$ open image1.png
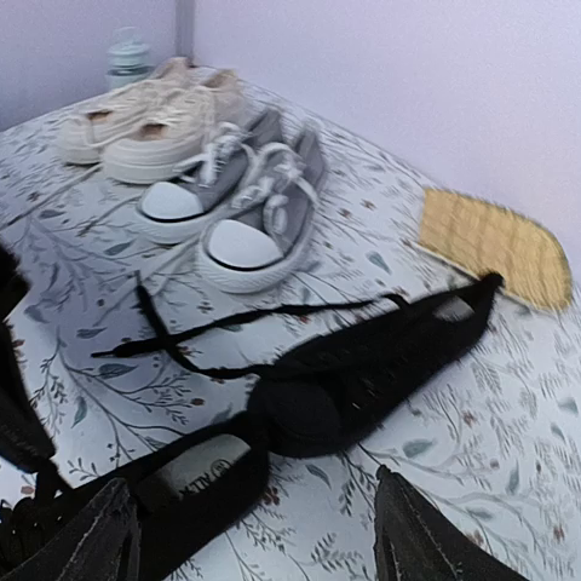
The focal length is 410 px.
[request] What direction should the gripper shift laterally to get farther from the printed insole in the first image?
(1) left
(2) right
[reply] 2
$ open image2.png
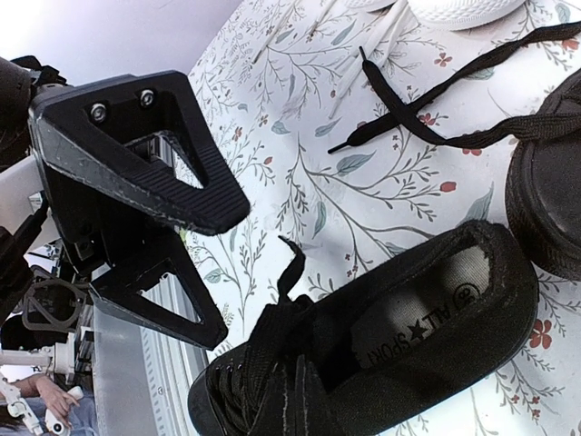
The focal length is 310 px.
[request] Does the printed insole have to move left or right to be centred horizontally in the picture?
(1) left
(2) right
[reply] 1
